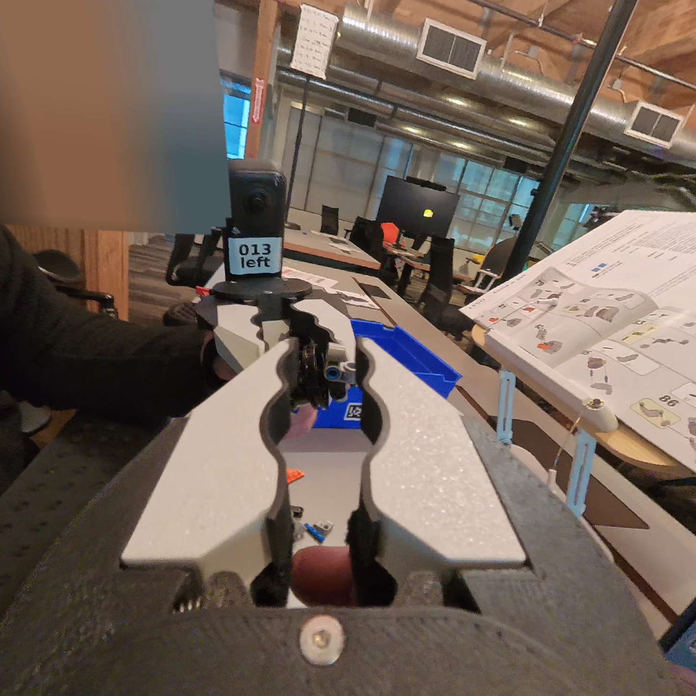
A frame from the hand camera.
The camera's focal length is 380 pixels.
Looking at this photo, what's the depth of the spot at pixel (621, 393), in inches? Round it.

14 inches

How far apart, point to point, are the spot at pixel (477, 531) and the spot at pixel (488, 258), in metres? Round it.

3.63 metres

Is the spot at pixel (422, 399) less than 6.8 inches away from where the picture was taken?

Yes

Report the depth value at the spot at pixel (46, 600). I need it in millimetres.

51 millimetres

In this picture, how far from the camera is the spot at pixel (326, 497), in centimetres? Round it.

39 centimetres

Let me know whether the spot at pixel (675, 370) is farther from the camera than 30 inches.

No

